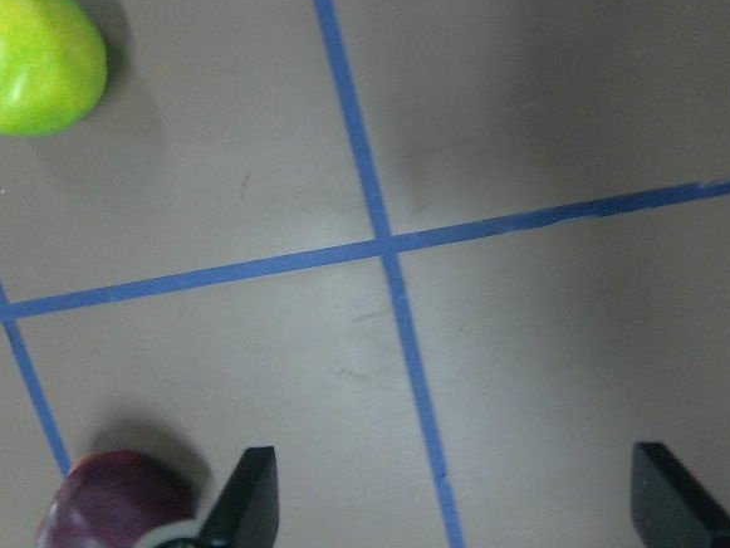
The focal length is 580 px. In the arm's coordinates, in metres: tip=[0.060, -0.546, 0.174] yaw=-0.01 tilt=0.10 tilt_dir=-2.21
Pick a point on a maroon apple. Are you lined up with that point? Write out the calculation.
Maroon apple: pixel (114, 503)
Going straight down, the gripper lands at: (446, 289)
Error right in the image: about -0.186 m
Error up in the image: about -0.111 m
Image right, in the arm's axes = (cos(yaw), sin(yaw)) = (cos(-0.01), sin(-0.01)) = (1.000, -0.010)
Image up, in the arm's axes = (-sin(yaw), cos(yaw)) = (0.010, 1.000)
Move = error right * image right + error up * image up = -0.186 * (1.000, -0.010) + (-0.111) * (0.010, 1.000) = (-0.187, -0.109) m
Goal = tip + move = (0.060, -0.546) + (-0.187, -0.109) = (-0.127, -0.655) m
Distance to move = sqrt((-0.187)^2 + (-0.109)^2) = 0.216 m
Lined up (within 0.02 m)? 0.216 >= 0.02, so no
